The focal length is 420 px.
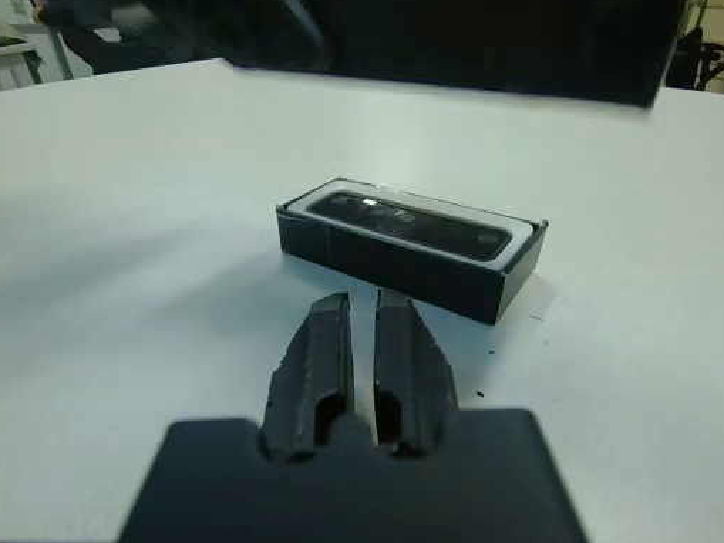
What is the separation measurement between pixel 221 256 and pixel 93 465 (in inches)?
4.33

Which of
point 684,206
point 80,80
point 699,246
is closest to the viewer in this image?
point 699,246

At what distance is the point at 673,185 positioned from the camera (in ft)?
0.887

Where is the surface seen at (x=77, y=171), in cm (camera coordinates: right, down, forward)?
(-20.1, -7.0, 30.7)

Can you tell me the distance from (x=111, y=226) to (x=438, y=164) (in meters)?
0.212

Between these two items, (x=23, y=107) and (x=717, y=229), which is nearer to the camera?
(x=717, y=229)

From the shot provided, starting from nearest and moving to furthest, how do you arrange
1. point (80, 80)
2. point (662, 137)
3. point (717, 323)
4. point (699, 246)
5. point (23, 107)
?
1. point (717, 323)
2. point (699, 246)
3. point (662, 137)
4. point (23, 107)
5. point (80, 80)

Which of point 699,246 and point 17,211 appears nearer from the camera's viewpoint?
point 699,246

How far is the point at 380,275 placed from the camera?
17.2cm

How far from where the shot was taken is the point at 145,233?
0.219m

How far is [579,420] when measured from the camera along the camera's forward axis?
0.382 feet

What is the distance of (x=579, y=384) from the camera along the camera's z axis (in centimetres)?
12.9

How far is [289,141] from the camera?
363mm

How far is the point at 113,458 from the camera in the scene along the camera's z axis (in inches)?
4.13

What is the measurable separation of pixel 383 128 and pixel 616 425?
33.7cm

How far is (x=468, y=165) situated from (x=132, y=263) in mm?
224

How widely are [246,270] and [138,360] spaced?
6.2 cm

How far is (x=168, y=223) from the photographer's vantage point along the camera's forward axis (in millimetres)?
229

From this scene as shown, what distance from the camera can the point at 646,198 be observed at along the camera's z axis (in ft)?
0.830

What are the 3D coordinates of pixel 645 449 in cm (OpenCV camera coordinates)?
(7.6, 4.8, 10.8)

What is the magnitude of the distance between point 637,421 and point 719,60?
249.1cm

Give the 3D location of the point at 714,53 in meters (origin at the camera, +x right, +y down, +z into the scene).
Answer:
(1.482, -0.916, 1.839)
